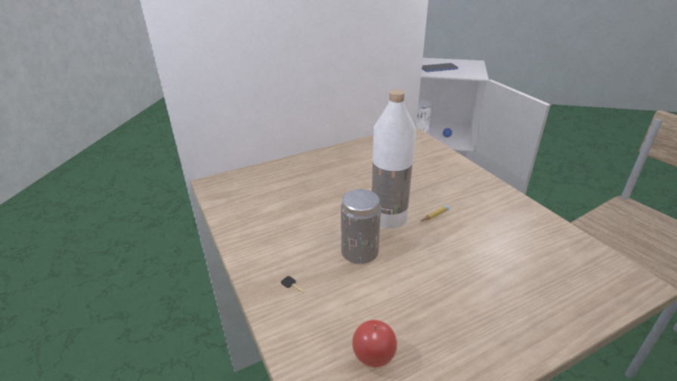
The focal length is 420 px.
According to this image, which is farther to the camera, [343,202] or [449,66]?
[449,66]

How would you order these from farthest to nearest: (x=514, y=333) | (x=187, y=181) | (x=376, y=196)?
1. (x=187, y=181)
2. (x=376, y=196)
3. (x=514, y=333)

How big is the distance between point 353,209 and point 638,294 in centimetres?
56.2

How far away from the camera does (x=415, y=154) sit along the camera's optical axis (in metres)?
1.27

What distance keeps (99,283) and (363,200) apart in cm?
178.2

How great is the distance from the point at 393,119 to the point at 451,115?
1.25m

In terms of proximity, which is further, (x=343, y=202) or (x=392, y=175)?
(x=392, y=175)

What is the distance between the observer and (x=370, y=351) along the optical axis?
2.103 feet

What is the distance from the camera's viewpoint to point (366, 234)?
0.83 meters

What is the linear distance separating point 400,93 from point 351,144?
0.51 metres

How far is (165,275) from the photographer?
2.09m

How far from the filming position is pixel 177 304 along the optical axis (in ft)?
6.34

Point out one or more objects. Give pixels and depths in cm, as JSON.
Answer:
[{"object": "key", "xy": [290, 283], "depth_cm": 82.9}, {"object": "marker", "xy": [436, 213], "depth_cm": 100.2}, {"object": "jar", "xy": [360, 226], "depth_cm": 81.4}, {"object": "bottle", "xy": [393, 161], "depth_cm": 87.5}]

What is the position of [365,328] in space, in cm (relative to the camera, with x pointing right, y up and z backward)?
(4.2, -21.7, -66.3)

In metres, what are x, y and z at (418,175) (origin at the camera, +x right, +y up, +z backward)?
(0.221, 0.043, -1.168)

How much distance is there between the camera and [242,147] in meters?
1.19

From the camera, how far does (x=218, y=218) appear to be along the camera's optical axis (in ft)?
3.33

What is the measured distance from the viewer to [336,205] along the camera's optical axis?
3.454ft
